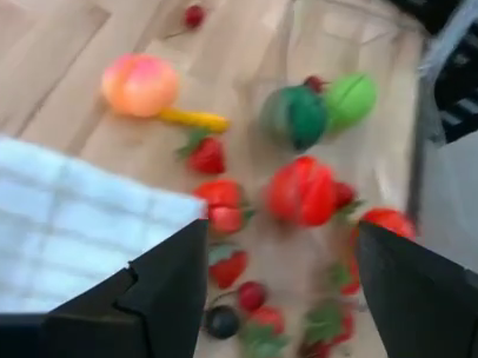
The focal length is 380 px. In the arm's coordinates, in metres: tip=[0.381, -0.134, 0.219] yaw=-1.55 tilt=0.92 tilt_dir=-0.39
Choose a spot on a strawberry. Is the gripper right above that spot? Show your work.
Strawberry: pixel (228, 258)
Where the gripper would land: (132, 311)
Error right in the picture ≈ 0.060 m
Error up in the picture ≈ 0.038 m
Picture right, in the arm's axes = (cos(yaw), sin(yaw)) = (cos(-1.55), sin(-1.55)) = (0.021, -1.000)
Picture up, in the arm's axes = (-sin(yaw), cos(yaw)) = (1.000, 0.021)
Move = error right * picture right + error up * picture up = 0.060 * (0.021, -1.000) + 0.038 * (1.000, 0.021) = (0.039, -0.059) m
Target = tip + move = (0.381, -0.134) + (0.039, -0.059) = (0.420, -0.193) m
Distance to move = sqrt(0.039^2 + (-0.059)^2) = 0.071 m
Lined up (within 0.02 m)? 0.071 >= 0.02, so no
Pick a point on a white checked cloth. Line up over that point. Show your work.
White checked cloth: pixel (22, 224)
Where the gripper would land: (132, 311)
Error right in the picture ≈ -0.080 m
Error up in the picture ≈ 0.046 m
Picture right, in the arm's axes = (cos(yaw), sin(yaw)) = (cos(-1.55), sin(-1.55)) = (0.021, -1.000)
Picture up, in the arm's axes = (-sin(yaw), cos(yaw)) = (1.000, 0.021)
Move = error right * picture right + error up * picture up = -0.080 * (0.021, -1.000) + 0.046 * (1.000, 0.021) = (0.044, 0.081) m
Target = tip + move = (0.381, -0.134) + (0.044, 0.081) = (0.425, -0.053) m
Distance to move = sqrt(0.044^2 + 0.081^2) = 0.092 m
Lined up already (within 0.02 m)? 0.092 >= 0.02, so no
